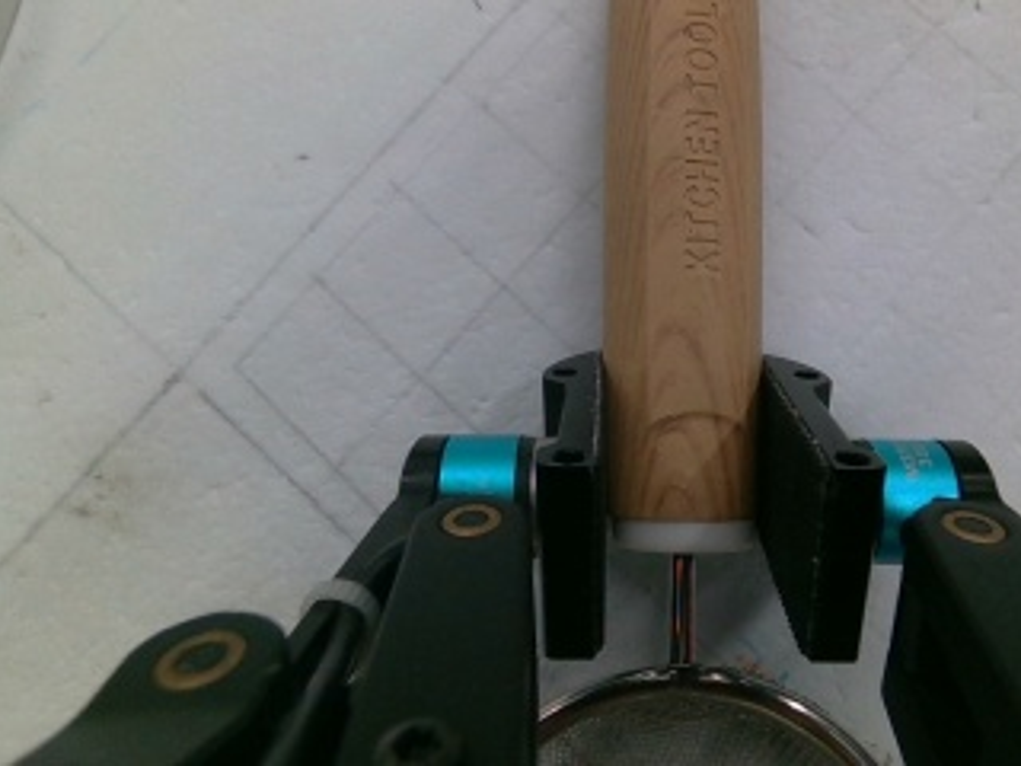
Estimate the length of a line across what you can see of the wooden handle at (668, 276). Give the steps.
Real size ≈ 1.9 cm
Edge pixels: (607, 276), (760, 276)
Size in pixels = 760 - 607 = 153 px
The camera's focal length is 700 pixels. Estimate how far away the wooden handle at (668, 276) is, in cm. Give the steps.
Distance = focal length · real size / size in pixels = 700 · 1.9 / 153 = 8.7 cm
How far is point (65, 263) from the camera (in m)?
0.116
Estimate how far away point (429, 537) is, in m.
0.064
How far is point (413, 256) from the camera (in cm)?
11.4
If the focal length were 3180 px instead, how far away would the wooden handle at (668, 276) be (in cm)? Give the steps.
Distance = focal length · real size / size in pixels = 3180 · 1.9 / 153 = 39.5 cm
